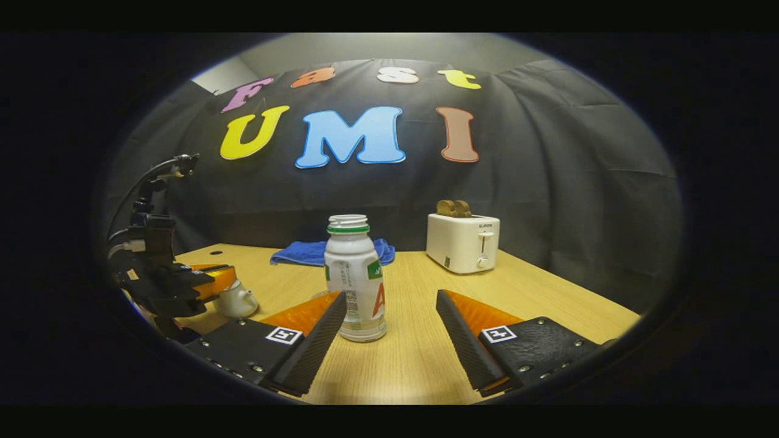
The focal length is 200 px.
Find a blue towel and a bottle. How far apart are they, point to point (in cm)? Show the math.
Blue towel: pixel (301, 253), depth: about 51.7 cm
Bottle: pixel (353, 266), depth: about 17.0 cm
Offset in the image plane: about 20.2 cm
Depth offset = 51.7 - 17.0 = 34.7 cm
Straight-line distance = sqrt(offset in the image plane^2 + depth offset^2) = sqrt(20.2^2 + 34.7^2) = 40.2 cm
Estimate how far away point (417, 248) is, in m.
0.62
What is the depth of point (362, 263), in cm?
17.2
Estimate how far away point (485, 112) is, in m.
0.53
